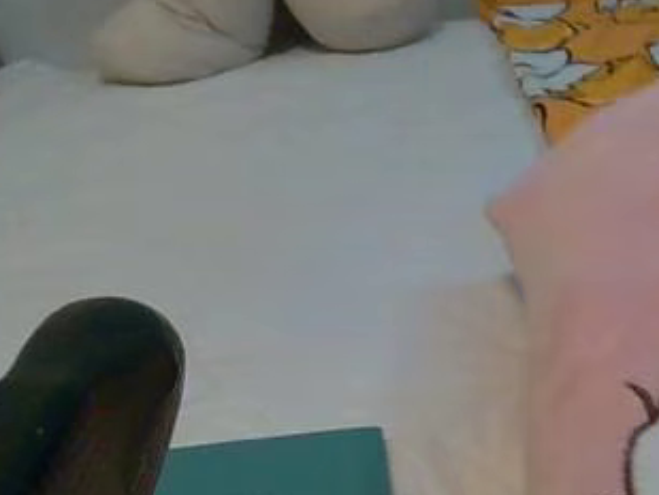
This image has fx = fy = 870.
Looking through the camera, the spot at pixel 581,220 is about 13 in away.
From the viewpoint of this photo, the spot at pixel 58,169 is 36 in away.
The camera's distance to the spot at pixel 404,182 comes out to 29 in.
